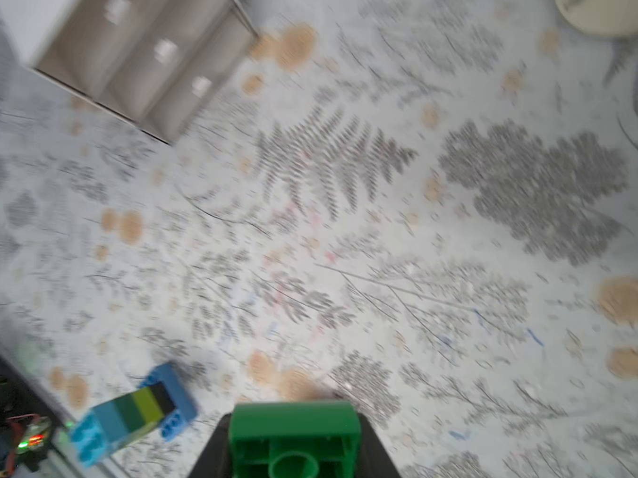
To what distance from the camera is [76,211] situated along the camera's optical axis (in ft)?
1.304

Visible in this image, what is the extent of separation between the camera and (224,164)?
0.338 m

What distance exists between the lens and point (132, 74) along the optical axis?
279 mm

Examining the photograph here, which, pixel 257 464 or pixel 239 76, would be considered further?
pixel 239 76

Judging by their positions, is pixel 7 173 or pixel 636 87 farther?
pixel 7 173

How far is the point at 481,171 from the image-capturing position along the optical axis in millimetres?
267

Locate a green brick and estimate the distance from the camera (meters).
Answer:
(295, 462), 0.079 meters

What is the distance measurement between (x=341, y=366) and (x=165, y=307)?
204 mm

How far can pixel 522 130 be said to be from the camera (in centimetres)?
26.3

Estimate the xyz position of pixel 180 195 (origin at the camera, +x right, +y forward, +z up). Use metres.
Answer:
(-0.158, 0.350, 0.046)

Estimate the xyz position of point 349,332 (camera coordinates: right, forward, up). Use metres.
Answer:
(0.026, 0.281, -0.077)

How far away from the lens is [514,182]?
260mm

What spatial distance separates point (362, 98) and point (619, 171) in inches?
7.71

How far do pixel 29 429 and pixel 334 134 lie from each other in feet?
1.569

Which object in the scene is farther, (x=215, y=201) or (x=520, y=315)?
(x=215, y=201)

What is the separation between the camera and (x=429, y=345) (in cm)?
26.2

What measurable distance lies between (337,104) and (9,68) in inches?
24.08

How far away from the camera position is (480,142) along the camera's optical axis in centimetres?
27.0
